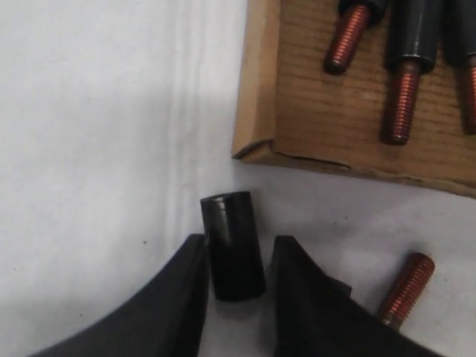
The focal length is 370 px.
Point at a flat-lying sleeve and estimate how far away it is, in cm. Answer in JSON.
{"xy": [231, 222], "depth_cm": 11.8}
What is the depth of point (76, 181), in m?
0.124
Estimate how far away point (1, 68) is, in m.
0.123
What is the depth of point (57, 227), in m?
0.122
